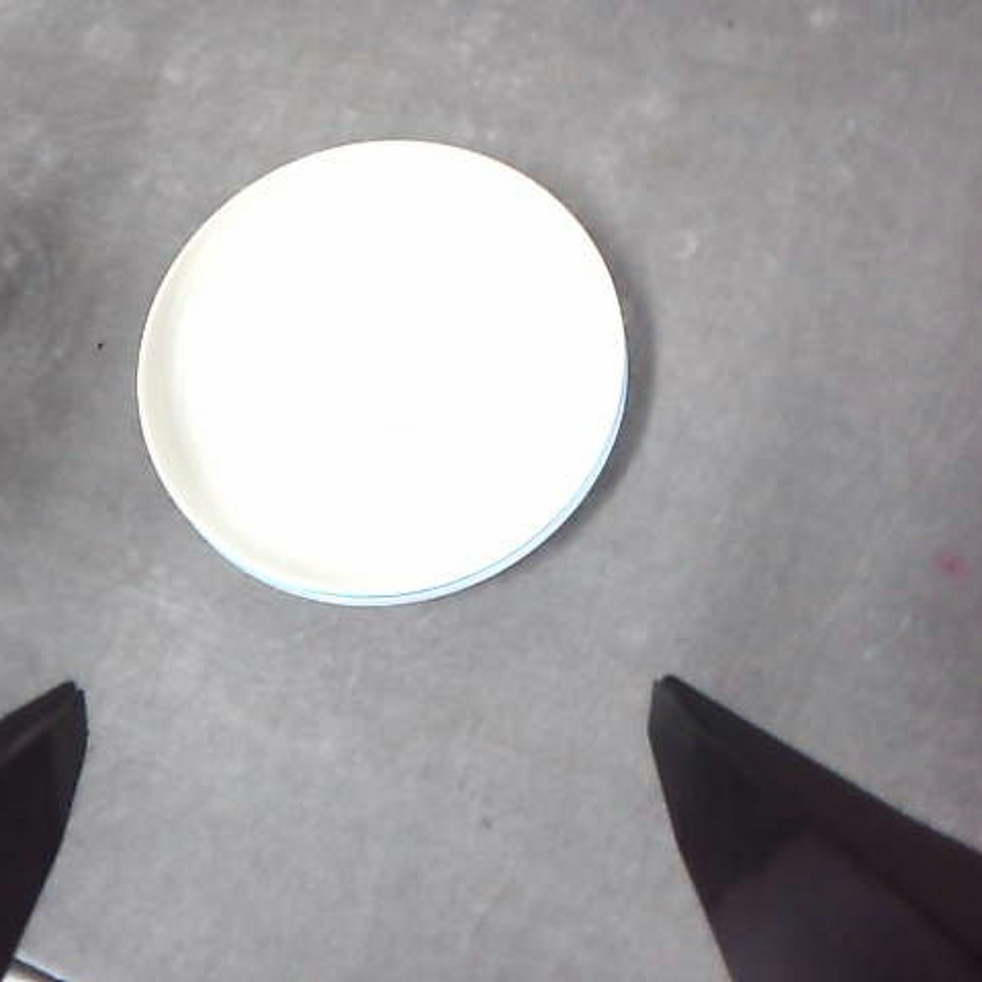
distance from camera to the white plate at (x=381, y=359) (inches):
16.3
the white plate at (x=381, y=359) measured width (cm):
20.7
